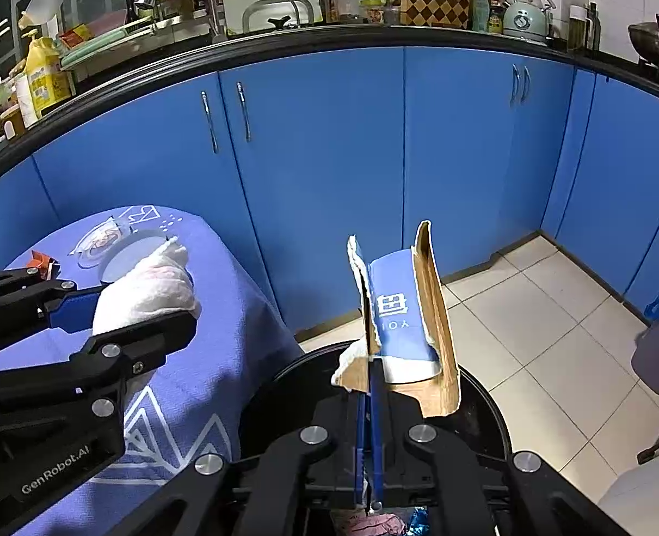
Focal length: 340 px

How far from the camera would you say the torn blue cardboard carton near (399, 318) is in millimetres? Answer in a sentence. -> The range from the camera to the torn blue cardboard carton near (399, 318) is 130 mm.
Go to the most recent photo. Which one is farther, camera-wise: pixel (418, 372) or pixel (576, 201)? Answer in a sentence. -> Comparing pixel (576, 201) and pixel (418, 372), the more distant object is pixel (576, 201).
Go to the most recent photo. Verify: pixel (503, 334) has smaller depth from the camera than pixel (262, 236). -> No.
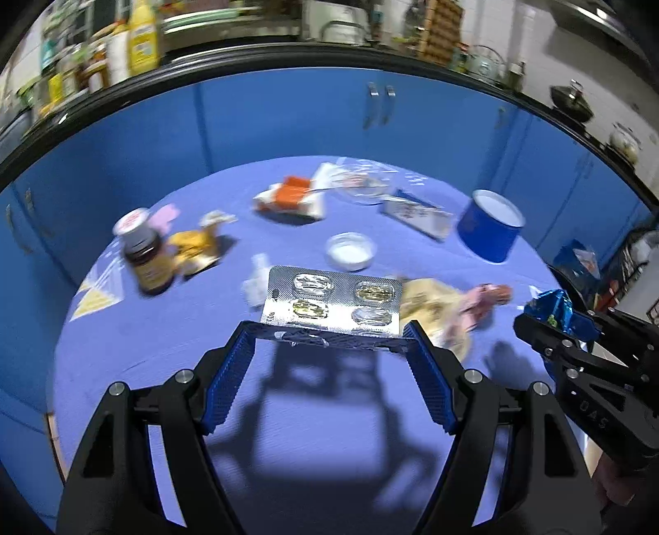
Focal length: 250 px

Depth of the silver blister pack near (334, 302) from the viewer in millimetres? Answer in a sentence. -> Seen from the camera, the silver blister pack near (334, 302) lies at a depth of 130 mm.
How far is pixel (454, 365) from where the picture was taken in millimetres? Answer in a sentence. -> Along the camera's viewing axis, pixel (454, 365) is 76 mm out.
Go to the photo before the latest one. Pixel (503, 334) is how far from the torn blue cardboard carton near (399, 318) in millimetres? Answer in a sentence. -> Pixel (503, 334) lies at a distance from the torn blue cardboard carton near (399, 318) of about 920 mm.
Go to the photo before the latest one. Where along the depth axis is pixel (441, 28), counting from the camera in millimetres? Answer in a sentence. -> The camera is separated from pixel (441, 28) by 581 mm.
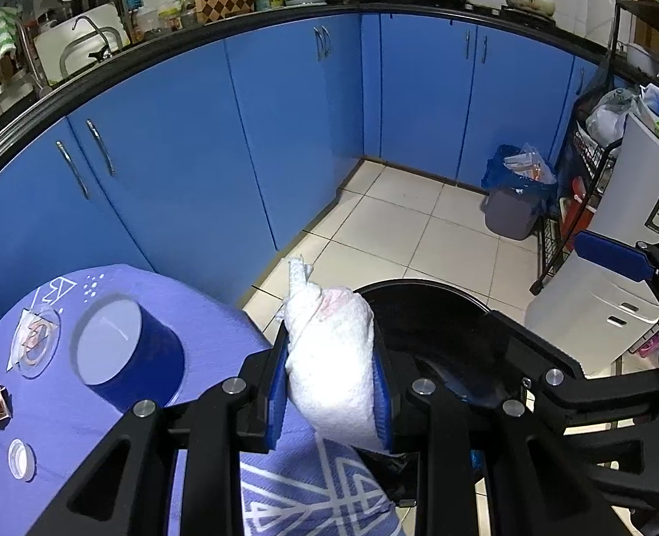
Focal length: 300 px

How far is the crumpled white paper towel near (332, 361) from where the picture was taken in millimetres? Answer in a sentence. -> Relative to the camera, the crumpled white paper towel near (332, 361) sits at a depth of 91 mm.
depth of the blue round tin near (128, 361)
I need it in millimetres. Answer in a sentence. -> The z-distance from the camera to the blue round tin near (128, 361) is 138 mm.
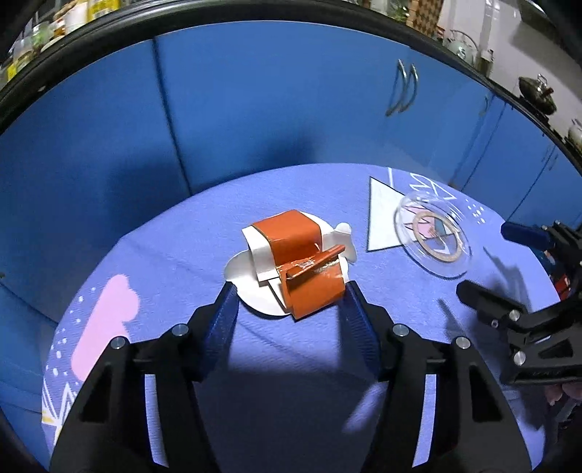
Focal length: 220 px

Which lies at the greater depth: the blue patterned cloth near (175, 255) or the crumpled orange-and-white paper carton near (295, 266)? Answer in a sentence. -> Comparing the crumpled orange-and-white paper carton near (295, 266) and the blue patterned cloth near (175, 255), the more distant object is the blue patterned cloth.
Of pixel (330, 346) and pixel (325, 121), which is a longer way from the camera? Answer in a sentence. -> Measured from the camera, the farther of pixel (330, 346) and pixel (325, 121) is pixel (325, 121).
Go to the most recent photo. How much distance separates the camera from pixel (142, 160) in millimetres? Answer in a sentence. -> Pixel (142, 160) is at a depth of 186 mm.
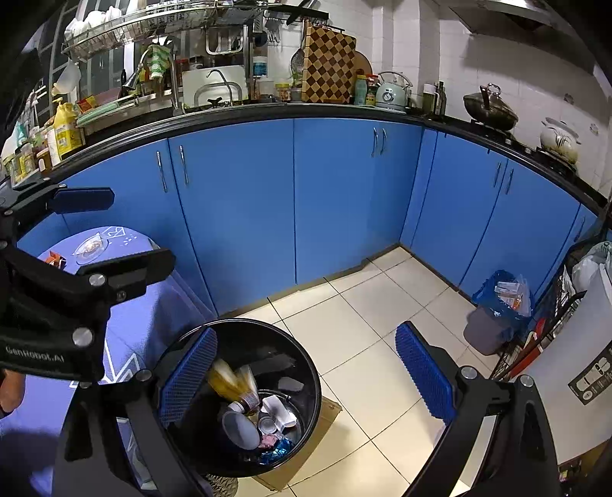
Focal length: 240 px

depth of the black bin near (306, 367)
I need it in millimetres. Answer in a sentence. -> The black bin near (306, 367) appears at a camera distance of 271 mm.
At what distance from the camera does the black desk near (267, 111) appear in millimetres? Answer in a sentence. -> The estimated depth of the black desk near (267, 111) from the camera is 568 mm.
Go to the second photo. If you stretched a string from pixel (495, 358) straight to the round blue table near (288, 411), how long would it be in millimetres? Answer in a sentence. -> Going straight from pixel (495, 358) to the round blue table near (288, 411) covers 172 mm.
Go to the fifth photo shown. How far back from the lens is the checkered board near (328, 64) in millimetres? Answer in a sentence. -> The checkered board near (328, 64) lies at roughly 867 mm from the camera.
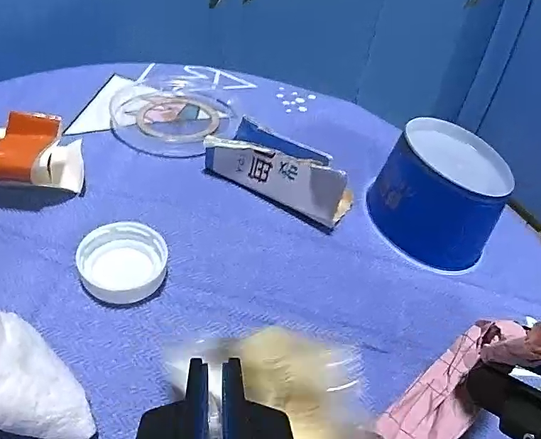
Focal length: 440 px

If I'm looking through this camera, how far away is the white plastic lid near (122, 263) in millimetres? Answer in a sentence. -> The white plastic lid near (122, 263) lies at roughly 183 mm from the camera.
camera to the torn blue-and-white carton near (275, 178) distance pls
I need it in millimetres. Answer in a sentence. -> Seen from the camera, the torn blue-and-white carton near (275, 178) lies at a depth of 234 mm.
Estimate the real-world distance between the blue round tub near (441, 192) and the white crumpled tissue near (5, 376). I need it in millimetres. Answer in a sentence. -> The Euclidean distance from the blue round tub near (441, 192) to the white crumpled tissue near (5, 376) measures 206 mm.
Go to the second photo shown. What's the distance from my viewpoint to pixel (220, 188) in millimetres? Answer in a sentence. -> Pixel (220, 188) is at a depth of 309 mm.
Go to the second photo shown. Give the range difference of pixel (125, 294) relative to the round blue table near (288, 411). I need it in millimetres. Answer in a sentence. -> The depth of pixel (125, 294) minus the depth of the round blue table near (288, 411) comes out to 43 mm.
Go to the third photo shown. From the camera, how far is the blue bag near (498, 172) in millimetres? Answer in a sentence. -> Seen from the camera, the blue bag near (498, 172) lies at a depth of 918 mm.
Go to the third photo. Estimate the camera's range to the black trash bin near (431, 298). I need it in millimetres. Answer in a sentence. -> The scene depth at the black trash bin near (431, 298) is 307 mm.
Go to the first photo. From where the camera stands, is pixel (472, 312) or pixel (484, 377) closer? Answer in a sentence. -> Between pixel (472, 312) and pixel (484, 377), the one closer to the camera is pixel (484, 377).
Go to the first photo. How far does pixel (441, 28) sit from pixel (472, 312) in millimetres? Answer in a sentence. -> A string stretched from pixel (472, 312) to pixel (441, 28) would measure 813 mm.
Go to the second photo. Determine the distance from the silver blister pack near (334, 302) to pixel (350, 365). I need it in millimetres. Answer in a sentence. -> In the real scene, the silver blister pack near (334, 302) and pixel (350, 365) are separated by 66 mm, point to point.
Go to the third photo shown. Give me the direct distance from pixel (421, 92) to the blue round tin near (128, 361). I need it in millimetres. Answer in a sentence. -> Between pixel (421, 92) and the blue round tin near (128, 361), the distance is 1246 mm.
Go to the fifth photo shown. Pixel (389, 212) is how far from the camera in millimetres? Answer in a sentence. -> Relative to the camera, pixel (389, 212) sits at a depth of 1123 mm.
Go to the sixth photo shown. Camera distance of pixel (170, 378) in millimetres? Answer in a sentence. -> Along the camera's viewing axis, pixel (170, 378) is 157 mm out.
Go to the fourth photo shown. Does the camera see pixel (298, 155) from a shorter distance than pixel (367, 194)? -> No.
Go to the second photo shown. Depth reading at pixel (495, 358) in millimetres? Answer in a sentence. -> Pixel (495, 358) has a depth from the camera of 172 mm.
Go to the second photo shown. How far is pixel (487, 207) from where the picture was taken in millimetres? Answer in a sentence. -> The camera sees pixel (487, 207) at a depth of 237 mm.
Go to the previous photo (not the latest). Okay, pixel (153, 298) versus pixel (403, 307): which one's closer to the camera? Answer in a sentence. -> Looking at pixel (153, 298) and pixel (403, 307), what sits nearer the lens is pixel (153, 298).
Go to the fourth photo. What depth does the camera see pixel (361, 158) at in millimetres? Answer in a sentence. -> The estimated depth of pixel (361, 158) from the camera is 394 mm.
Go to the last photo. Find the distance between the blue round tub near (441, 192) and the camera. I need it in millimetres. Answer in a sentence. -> The z-distance from the camera to the blue round tub near (441, 192) is 208 mm.
